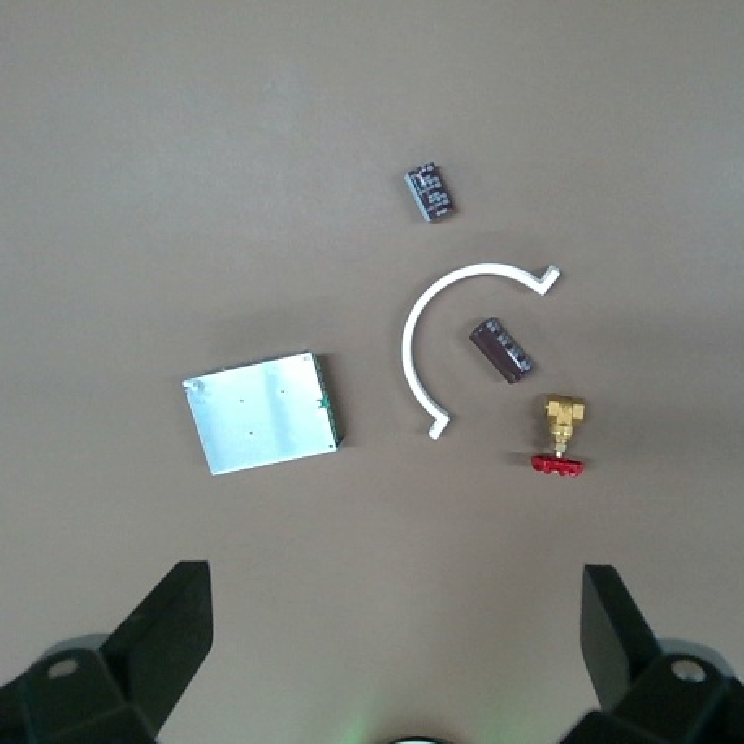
gripper to the white curved clamp near (540, 285): go left or go right? Return JSON.
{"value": "right"}
What is the remaining forward travel for the fingers to reach the white curved clamp near (540, 285)? (in metres) Return JSON.
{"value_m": 0.425}
